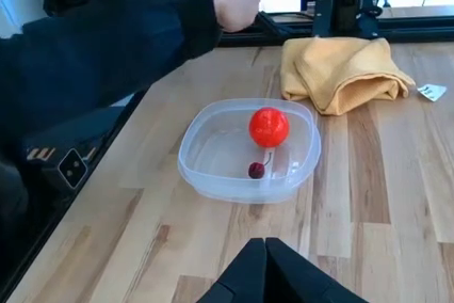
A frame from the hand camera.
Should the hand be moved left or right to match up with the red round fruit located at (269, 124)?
right
